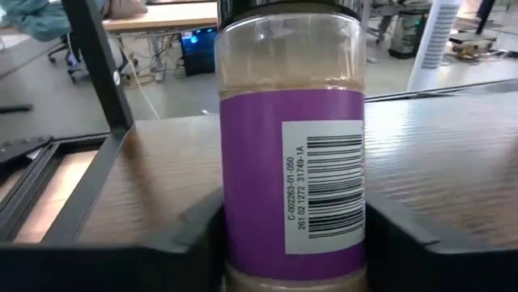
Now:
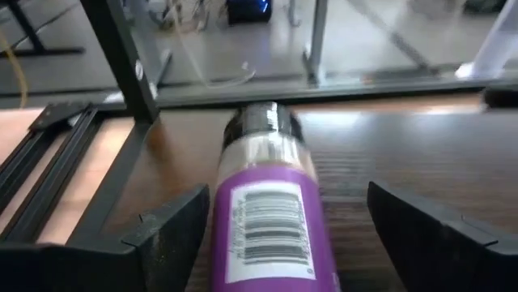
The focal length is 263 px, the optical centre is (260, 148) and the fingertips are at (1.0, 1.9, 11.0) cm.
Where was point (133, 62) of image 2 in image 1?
[111, 70]
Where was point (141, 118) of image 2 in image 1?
[116, 124]
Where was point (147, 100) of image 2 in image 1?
[123, 105]
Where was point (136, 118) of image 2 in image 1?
[112, 125]
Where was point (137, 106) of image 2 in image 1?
[113, 112]
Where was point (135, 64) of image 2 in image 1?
[113, 71]
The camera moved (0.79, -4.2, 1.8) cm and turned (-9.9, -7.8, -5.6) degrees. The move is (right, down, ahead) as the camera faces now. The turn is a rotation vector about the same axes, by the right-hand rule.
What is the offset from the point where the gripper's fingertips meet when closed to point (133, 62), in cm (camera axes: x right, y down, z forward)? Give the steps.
In image 1: (111, 70)
Lens distortion: small
Corrected for the turn = (111, 70) rotated by (9.9, 7.8, 5.6) degrees = (157, 11)
Shift in y = 11 - 62 = -51 px
Pixels from centre = 11 - 148 = -137 px
Depth = (focal length × move down - pixels from centre × move ahead) / shift = (263 × (-4.2) - (-137) × 1.8) / (-51) = (-1104.6 - (-246.6)) / (-51) = -858 / (-51) = 16.8 cm
Right of the camera = (x - centre x) × depth / focal length = (133 - 260) × 16.8 / 263 = -8.1 cm
Down from the camera = (y - centre y) × depth / focal length = (62 - 148) × 16.8 / 263 = -5.5 cm
From the fingertips = (right, down, depth) - fingertips = (-8.1, -5.5, 16.8) - (1.0, 1.9, 11.0) = (-9.1, -7.4, 5.8) cm
Between the fingers? no
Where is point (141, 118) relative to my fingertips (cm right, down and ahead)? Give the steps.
In image 1: (116, 124)
Lens distortion: small
Corrected for the turn = (116, 124) rotated by (9.9, 7.8, 5.6) degrees = (161, 68)
Shift in y = 68 - 118 = -50 px
Pixels from centre = 68 - 148 = -80 px
Depth = (focal length × move down - pixels from centre × move ahead) / shift = (263 × (-4.2) - (-80) × 1.8) / (-50) = (-1104.6 - (-144)) / (-50) = -960.6 / (-50) = 19.2 cm
Right of the camera = (x - centre x) × depth / focal length = (141 - 260) × 19.2 / 263 = -8.7 cm
Down from the camera = (y - centre y) × depth / focal length = (118 - 148) × 19.2 / 263 = -2.2 cm
From the fingertips = (right, down, depth) - fingertips = (-8.7, -2.2, 19.2) - (1.0, 1.9, 11.0) = (-9.7, -4.1, 8.2) cm
Between the fingers? no
